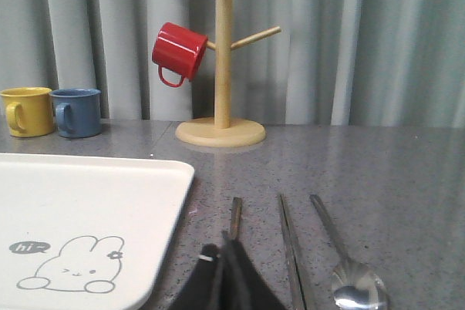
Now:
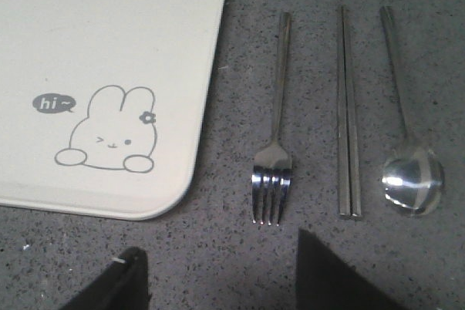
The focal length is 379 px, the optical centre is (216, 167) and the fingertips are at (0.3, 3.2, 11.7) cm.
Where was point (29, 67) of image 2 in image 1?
[15, 225]
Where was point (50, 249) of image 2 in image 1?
out of view
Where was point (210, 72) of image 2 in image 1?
[174, 226]
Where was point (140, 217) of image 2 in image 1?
out of view
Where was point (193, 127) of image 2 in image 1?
[156, 259]
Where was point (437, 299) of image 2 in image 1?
out of view
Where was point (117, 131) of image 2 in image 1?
[84, 264]
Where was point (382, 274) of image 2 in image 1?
out of view
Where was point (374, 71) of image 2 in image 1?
[312, 228]
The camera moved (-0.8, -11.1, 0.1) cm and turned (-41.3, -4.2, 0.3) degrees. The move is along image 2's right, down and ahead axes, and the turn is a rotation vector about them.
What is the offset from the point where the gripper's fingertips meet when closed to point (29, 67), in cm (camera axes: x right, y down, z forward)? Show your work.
Same point in image 1: (15, 225)
Lens distortion: small
Without the rotation = (15, 225) rotated by (41.3, 4.2, -0.3) degrees = (20, -71)
Shift in y = -71 - 67 = -138 px
Pixels from centre = -71 - 167 = -238 px
Depth = (focal length * move down - pixels from centre * move ahead) / shift = (379 * (-11.1) - (-238) * 0.1) / (-138) = (-4206.9 - (-23.8)) / (-138) = -4183.1 / (-138) = 30.3 cm
Right of the camera: about -14.8 cm
Down from the camera: about -7.9 cm
From the fingertips = (right, down, depth) - fingertips = (-14.8, -7.9, 30.3) - (0.3, 3.2, 11.7) = (-15.1, -11.1, 18.6) cm
Between the fingers? no
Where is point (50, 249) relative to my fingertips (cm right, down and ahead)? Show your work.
Same point in image 1: out of view, so can't triangulate
Depth by eye: about 23.2 cm
Right of the camera = (x - centre x) * depth / focal length = (50 - 216) * 23.2 / 379 = -10.2 cm
Down from the camera = (y - centre y) * depth / focal length = (249 - 167) * 23.2 / 379 = 5.0 cm
From the fingertips = (right, down, depth) - fingertips = (-10.2, 5.0, 23.2) - (0.3, 3.2, 11.7) = (-10.5, 1.8, 11.5) cm
Between the fingers? no
